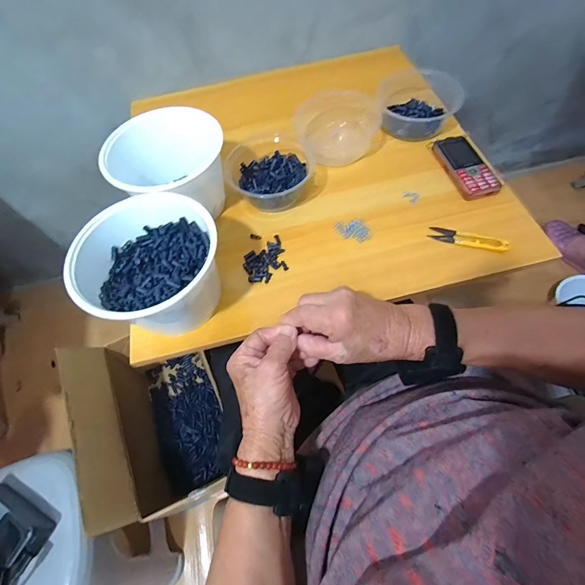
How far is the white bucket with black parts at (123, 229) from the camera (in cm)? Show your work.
Edges: (63, 272), (218, 272)
Real size parallel to the image plane ≈ 19.7 cm
Apparent size = 218 - 63 = 155 px
Focal length ≈ 340 px
Distance = focal length · real size / apparent size = 340 · 19.7 / 155 = 43.2 cm
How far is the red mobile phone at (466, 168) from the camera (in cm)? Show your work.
Edges: (445, 138), (486, 196)
Real size parallel to the image plane ≈ 11.4 cm
Apparent size = √((486 - 445)² + (196 - 138)²) = 71 px
Distance = focal length · real size / apparent size = 340 · 11.4 / 71 = 54.6 cm
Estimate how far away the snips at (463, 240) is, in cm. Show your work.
Edges: (433, 233), (509, 248)
Real size parallel to the image plane ≈ 11.1 cm
Apparent size = √((509 - 433)² + (248 - 233)²) = 77 px
Distance = focal length · real size / apparent size = 340 · 11.1 / 77 = 49.0 cm
